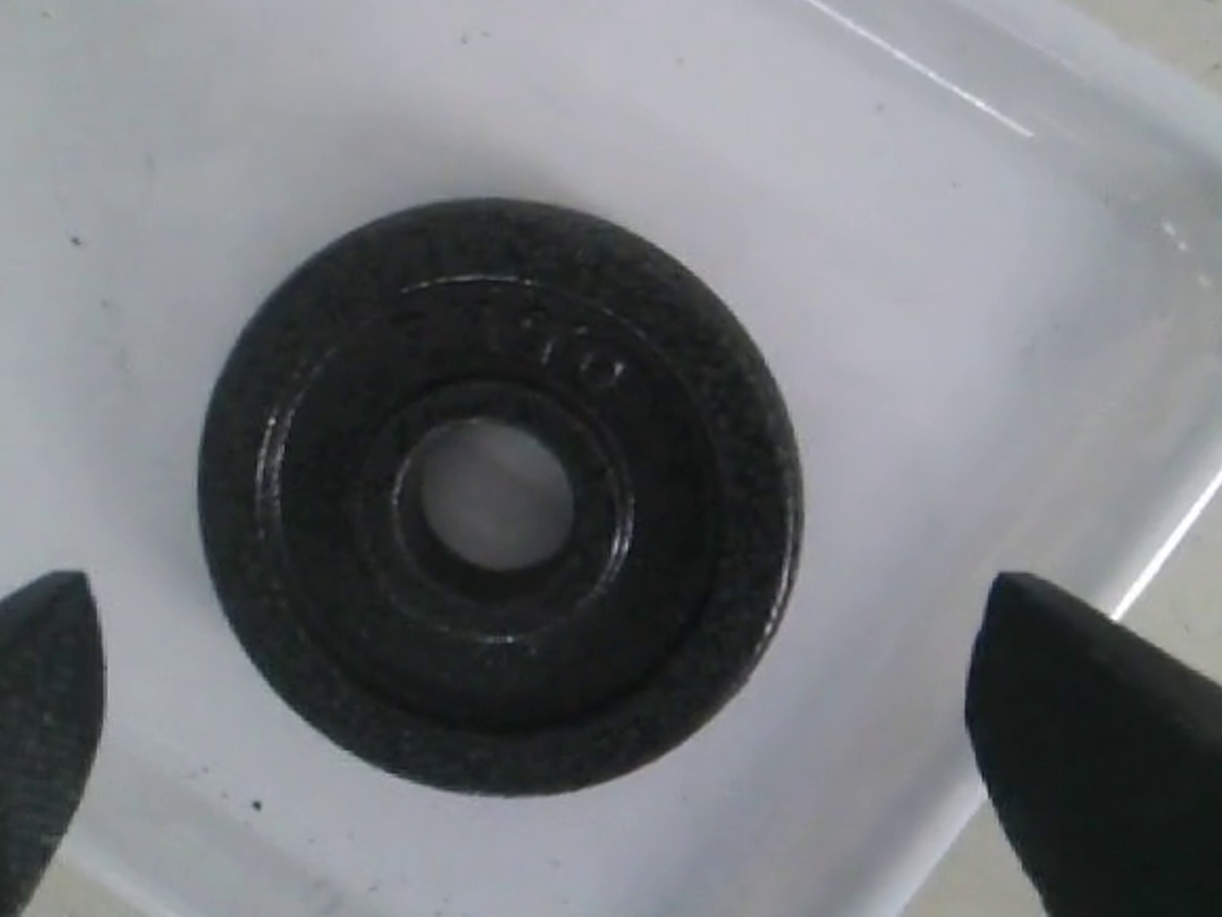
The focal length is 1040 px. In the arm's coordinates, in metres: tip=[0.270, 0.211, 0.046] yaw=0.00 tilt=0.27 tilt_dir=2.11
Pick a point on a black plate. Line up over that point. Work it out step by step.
Black plate: at (496, 498)
Going straight down, the gripper lands at: (578, 545)
Error right in the picture ≈ -0.015 m
Error up in the picture ≈ 0.004 m
Picture right, in the arm's axes = (cos(yaw), sin(yaw)) = (cos(0.00), sin(0.00)) = (1.000, 0.000)
Picture up, in the arm's axes = (-sin(yaw), cos(yaw)) = (0.000, 1.000)
Move = error right × picture right + error up × picture up = -0.015 × (1.000, 0.000) + 0.004 × (0.000, 1.000) = (-0.015, 0.004) m
Target = tip + move = (0.270, 0.211) + (-0.015, 0.004) = (0.255, 0.215) m
Distance to move = √((-0.015)² + 0.004²) = 0.016 m
Lined up before moving (within 0.02 m)? 0.016 < 0.02, so yes
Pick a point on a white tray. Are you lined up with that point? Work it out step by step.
White tray: at (135, 140)
Going straight down, the gripper lands at: (578, 545)
Error right in the picture ≈ -0.078 m
Error up in the picture ≈ 0.061 m
Picture right, in the arm's axes = (cos(yaw), sin(yaw)) = (cos(0.00), sin(0.00)) = (1.000, 0.000)
Picture up, in the arm's axes = (-sin(yaw), cos(yaw)) = (0.000, 1.000)
Move = error right × picture right + error up × picture up = -0.078 × (1.000, 0.000) + 0.061 × (0.000, 1.000) = (-0.078, 0.061) m
Target = tip + move = (0.270, 0.211) + (-0.078, 0.061) = (0.192, 0.272) m
Distance to move = √((-0.078)² + 0.061²) = 0.099 m
Lined up (within 0.02 m)? 0.099 ≥ 0.02, so no
